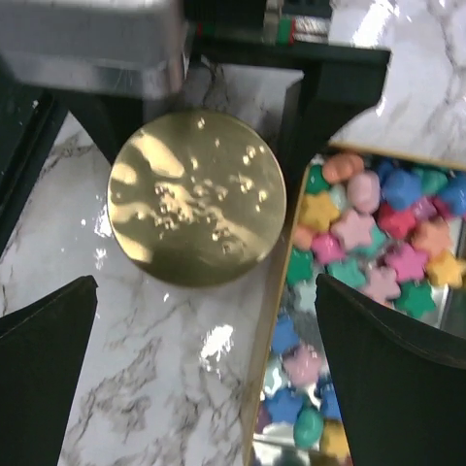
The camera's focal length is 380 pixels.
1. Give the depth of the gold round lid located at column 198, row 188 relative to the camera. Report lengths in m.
Close to 0.170 m.
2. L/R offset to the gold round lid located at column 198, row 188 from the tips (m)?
Something like 0.003 m left.
